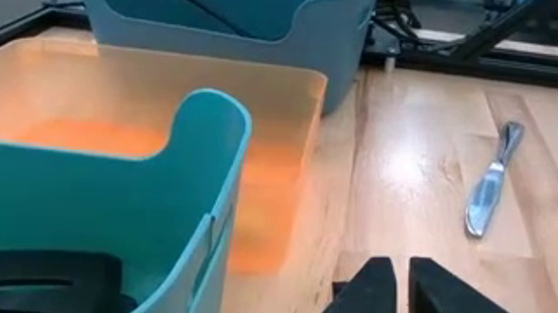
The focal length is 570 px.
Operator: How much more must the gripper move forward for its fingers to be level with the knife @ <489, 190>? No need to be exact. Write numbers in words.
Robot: Thirty-two centimetres
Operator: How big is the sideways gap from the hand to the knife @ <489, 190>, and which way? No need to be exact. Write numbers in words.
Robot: Right ten centimetres
